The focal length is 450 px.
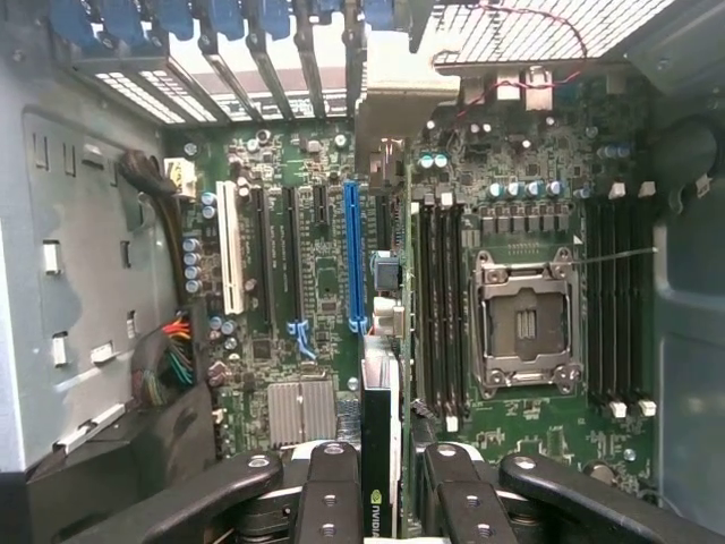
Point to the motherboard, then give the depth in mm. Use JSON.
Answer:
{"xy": [317, 285], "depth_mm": 304}

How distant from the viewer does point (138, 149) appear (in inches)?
10.22

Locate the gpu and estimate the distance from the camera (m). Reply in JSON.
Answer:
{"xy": [382, 431], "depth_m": 0.123}

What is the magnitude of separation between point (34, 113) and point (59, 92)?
0.021m

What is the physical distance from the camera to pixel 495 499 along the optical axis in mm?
84

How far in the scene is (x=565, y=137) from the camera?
0.301m

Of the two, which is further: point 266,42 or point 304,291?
point 304,291

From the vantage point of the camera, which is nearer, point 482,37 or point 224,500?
point 224,500

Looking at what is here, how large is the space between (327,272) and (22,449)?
0.187 m

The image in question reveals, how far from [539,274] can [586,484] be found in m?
0.229

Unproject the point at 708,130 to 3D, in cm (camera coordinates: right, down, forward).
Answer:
(20.0, -8.4, 25.4)

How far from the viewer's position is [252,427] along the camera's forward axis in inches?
12.10

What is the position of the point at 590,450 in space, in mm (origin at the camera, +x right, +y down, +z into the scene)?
(164, 124, 316)

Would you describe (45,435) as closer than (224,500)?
No

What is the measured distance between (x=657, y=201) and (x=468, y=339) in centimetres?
15.8

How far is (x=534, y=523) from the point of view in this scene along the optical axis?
93mm

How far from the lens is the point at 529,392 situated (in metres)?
0.312

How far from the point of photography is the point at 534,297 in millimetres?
305

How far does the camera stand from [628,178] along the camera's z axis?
30.1 cm
